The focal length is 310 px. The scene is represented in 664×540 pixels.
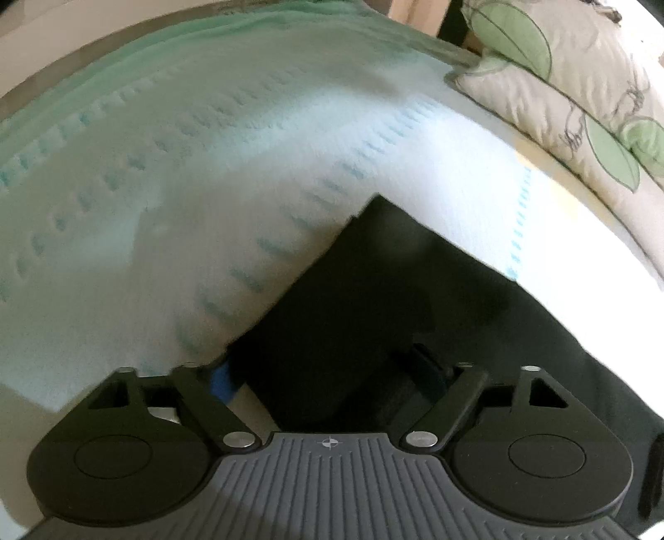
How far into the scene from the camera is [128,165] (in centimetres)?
18.2

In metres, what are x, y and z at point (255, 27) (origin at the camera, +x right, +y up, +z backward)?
(-0.114, 0.395, -0.352)

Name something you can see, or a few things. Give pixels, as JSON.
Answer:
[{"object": "pants", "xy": [374, 291]}]

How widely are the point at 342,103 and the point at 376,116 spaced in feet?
0.123

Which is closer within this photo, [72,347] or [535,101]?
[72,347]

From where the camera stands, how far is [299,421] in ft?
0.415

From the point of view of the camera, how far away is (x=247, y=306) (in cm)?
15.6

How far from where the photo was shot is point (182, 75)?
9.91 inches

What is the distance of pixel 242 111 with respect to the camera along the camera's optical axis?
0.235 m

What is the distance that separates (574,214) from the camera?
0.950 feet

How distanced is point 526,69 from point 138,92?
48.8 centimetres

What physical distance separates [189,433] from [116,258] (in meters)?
0.136

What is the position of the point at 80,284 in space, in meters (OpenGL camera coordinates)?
(-0.143, -0.002, -0.136)

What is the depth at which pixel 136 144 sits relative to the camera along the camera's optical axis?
0.633 feet

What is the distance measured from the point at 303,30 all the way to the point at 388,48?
145 mm

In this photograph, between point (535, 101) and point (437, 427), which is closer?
point (437, 427)

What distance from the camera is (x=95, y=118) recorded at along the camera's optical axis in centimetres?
19.5

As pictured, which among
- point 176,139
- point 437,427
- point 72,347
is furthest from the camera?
point 176,139
